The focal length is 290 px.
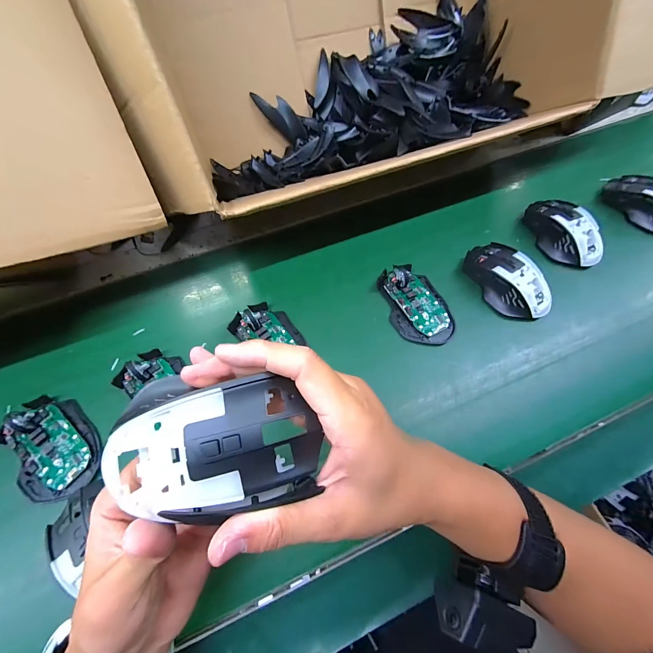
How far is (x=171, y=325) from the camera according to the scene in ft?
1.526

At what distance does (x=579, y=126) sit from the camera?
0.536 meters

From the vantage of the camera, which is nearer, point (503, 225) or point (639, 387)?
point (639, 387)

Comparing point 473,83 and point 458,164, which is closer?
point 473,83

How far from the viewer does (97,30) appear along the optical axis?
0.263 metres

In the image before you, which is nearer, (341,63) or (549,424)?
(549,424)

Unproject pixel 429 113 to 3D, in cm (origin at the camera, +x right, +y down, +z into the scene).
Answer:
(15.2, -31.2, 42.8)

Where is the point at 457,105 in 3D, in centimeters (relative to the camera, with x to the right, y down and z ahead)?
(21.1, -35.7, 47.2)

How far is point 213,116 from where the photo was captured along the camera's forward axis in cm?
42.0

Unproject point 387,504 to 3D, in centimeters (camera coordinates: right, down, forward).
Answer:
(3.3, 9.6, 15.7)

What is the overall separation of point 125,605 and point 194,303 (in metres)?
0.399

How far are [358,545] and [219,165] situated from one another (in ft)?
1.709

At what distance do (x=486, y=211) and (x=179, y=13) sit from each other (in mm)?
498

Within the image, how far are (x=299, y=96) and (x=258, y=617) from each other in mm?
626

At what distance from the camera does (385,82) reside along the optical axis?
1.419 ft

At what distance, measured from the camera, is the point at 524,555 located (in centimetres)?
18.7

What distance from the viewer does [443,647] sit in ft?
1.207

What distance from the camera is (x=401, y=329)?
14.30 inches

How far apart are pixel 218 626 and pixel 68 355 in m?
0.326

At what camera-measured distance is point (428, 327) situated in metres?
0.356

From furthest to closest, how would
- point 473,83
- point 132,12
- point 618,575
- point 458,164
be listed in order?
point 458,164, point 473,83, point 132,12, point 618,575

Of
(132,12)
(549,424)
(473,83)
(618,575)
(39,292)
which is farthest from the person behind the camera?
(473,83)
